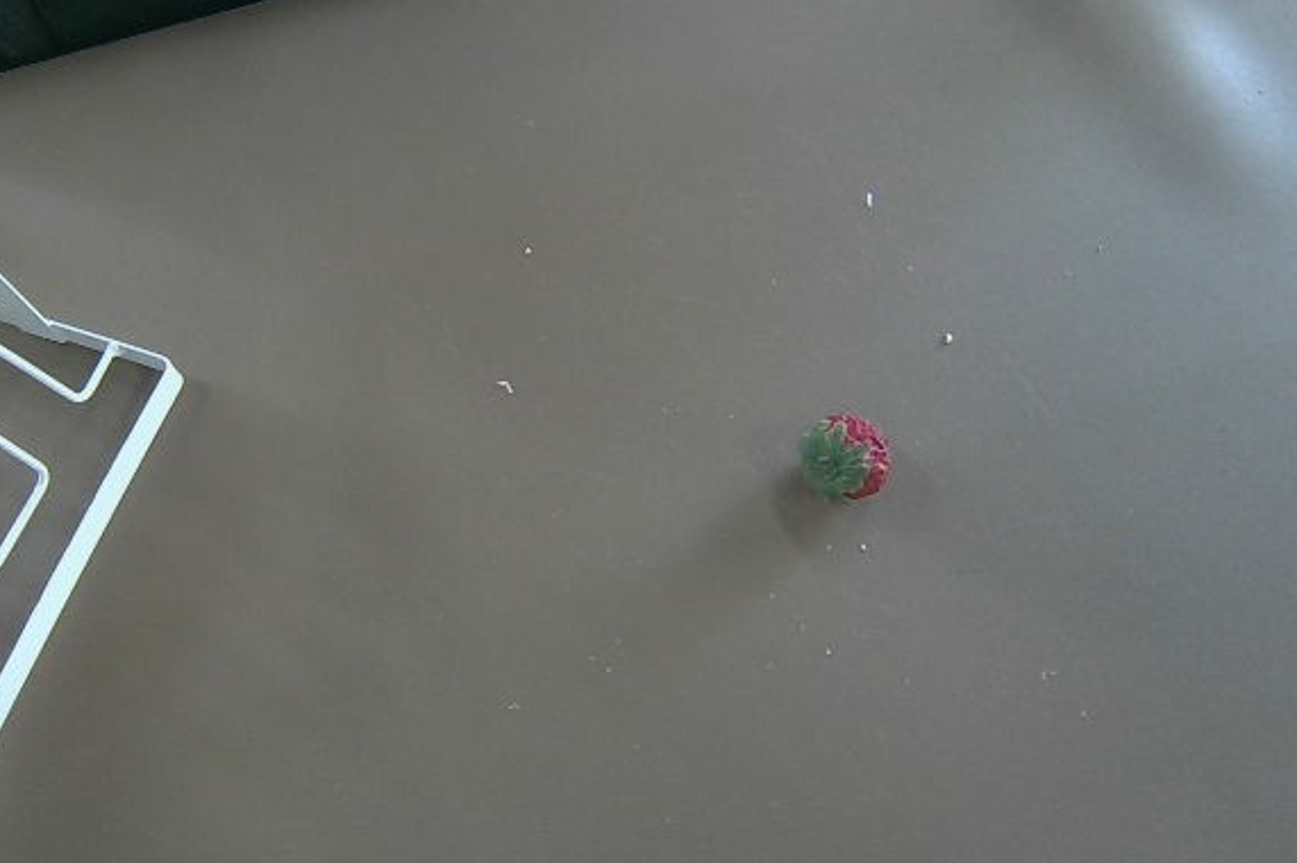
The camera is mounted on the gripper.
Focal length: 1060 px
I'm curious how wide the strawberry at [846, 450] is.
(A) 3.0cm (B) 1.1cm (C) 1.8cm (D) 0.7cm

A

